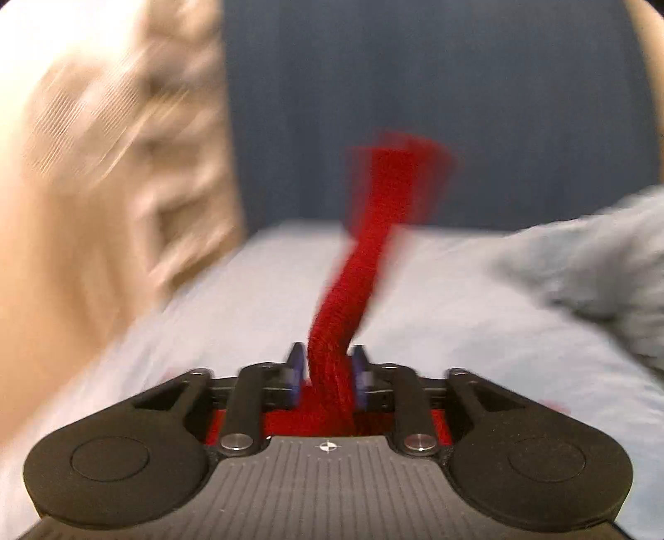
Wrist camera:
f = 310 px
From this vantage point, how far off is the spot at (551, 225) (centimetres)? Close to 61.2cm.
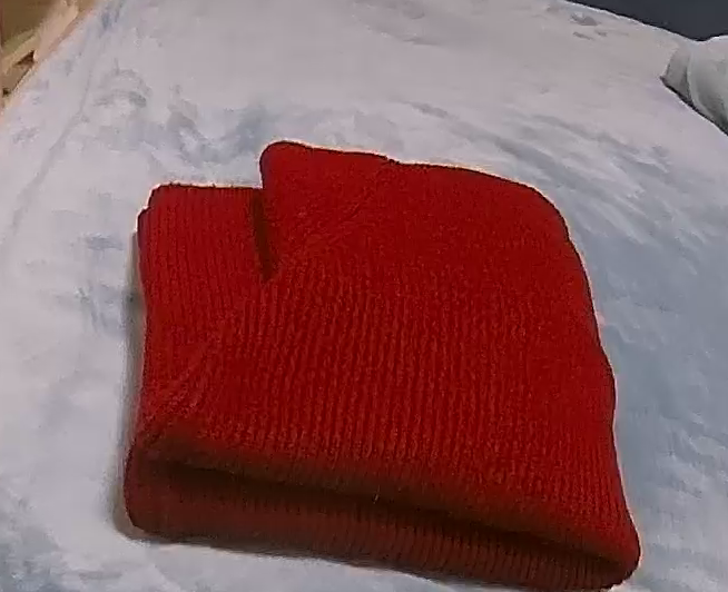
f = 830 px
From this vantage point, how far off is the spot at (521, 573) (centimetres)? Close to 38.5cm.
